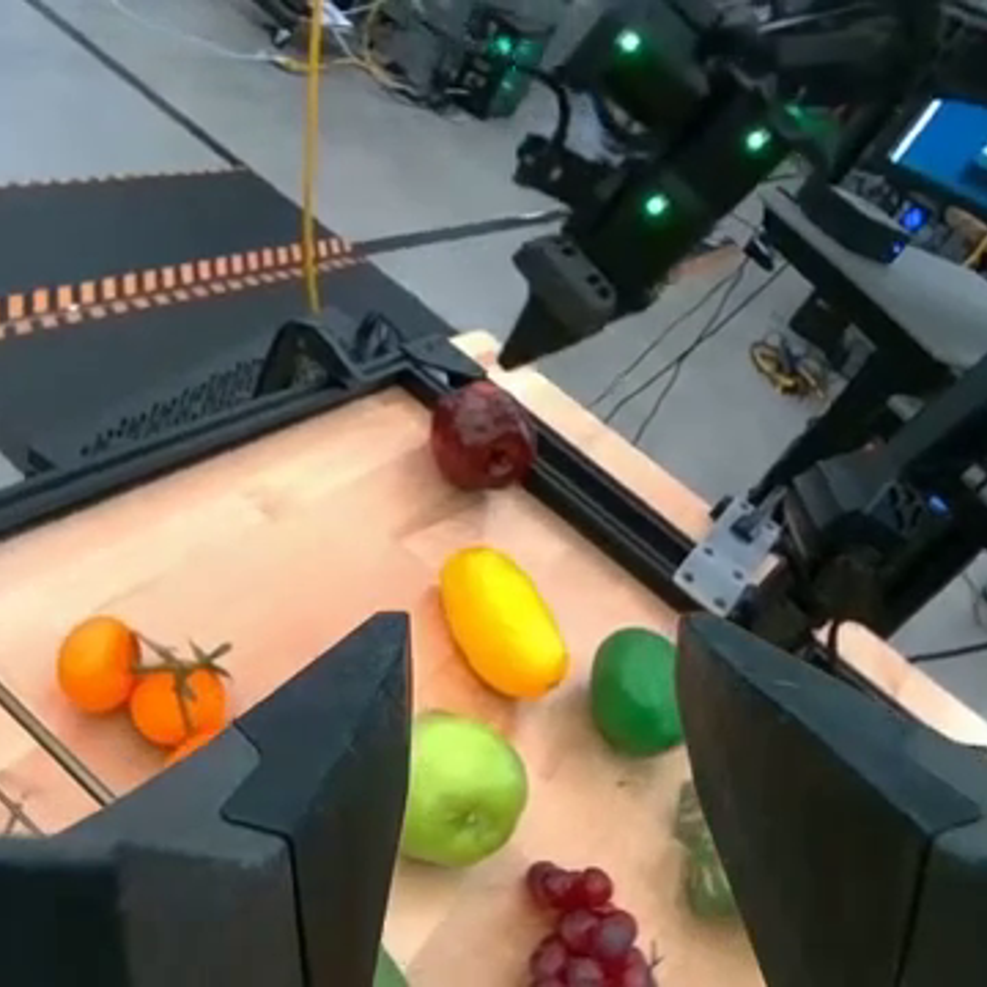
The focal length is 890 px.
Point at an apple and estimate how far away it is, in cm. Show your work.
Pixel: (464, 771)
Edges: (459, 864), (474, 722)
Size in pixels = √((474 − 459)² + (864 − 722)²) = 143 px
Physical size ≈ 6.7 cm
Depth = focal length × physical size ÷ size in pixels = 890 × 6.7 ÷ 143 = 41.7 cm
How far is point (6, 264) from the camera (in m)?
2.043
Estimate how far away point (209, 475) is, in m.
0.579
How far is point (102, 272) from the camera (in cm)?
218.5
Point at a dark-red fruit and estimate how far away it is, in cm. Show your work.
Pixel: (483, 434)
Edges: (431, 435), (533, 435)
Size in pixels = 533 − 431 = 102 px
Physical size ≈ 8.0 cm
Depth = focal length × physical size ÷ size in pixels = 890 × 8.0 ÷ 102 = 69.8 cm
